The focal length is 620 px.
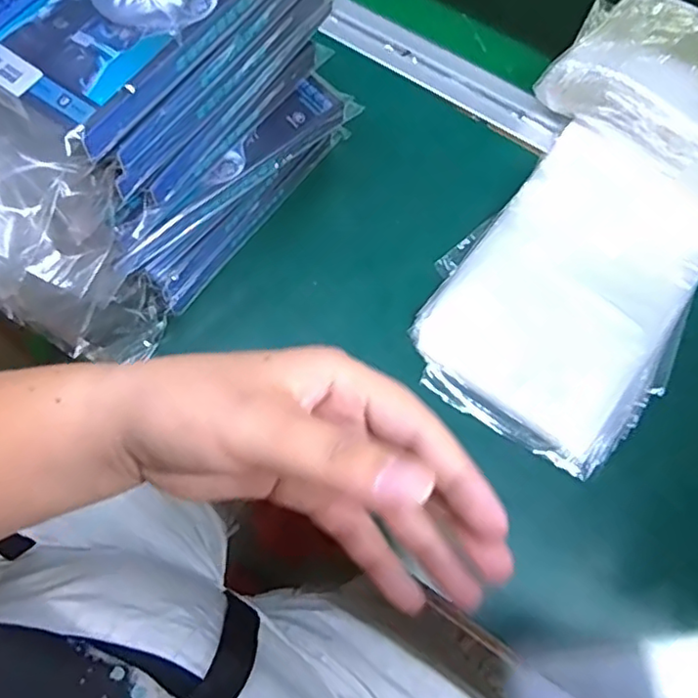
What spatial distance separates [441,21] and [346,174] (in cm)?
17.2

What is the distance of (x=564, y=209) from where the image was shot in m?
0.412

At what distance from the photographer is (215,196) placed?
0.337 m

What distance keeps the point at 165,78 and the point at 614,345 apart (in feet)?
0.966

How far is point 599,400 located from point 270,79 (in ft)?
0.870

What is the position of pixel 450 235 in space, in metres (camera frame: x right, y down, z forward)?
(0.068, -0.078, 0.419)

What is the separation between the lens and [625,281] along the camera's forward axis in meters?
0.400

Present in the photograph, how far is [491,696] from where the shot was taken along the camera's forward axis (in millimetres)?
469

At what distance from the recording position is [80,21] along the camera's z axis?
10.10 inches

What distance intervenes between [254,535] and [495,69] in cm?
63.9

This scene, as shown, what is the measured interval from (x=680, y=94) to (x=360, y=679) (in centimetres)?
46.1

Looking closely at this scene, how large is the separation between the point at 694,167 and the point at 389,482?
1.140ft

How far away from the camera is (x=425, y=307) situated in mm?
384

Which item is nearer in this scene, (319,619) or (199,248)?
(199,248)

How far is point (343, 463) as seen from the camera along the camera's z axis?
0.181m

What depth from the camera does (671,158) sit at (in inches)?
16.22

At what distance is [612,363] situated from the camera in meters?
0.380

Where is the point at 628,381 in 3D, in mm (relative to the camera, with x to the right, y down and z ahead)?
(166, 19, 376)

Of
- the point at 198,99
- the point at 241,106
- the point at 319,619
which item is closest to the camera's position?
the point at 198,99

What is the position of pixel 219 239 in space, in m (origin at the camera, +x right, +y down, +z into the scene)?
(-0.078, -0.066, 0.368)

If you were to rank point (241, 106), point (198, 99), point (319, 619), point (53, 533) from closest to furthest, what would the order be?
point (198, 99) → point (241, 106) → point (53, 533) → point (319, 619)

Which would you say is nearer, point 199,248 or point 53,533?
point 199,248
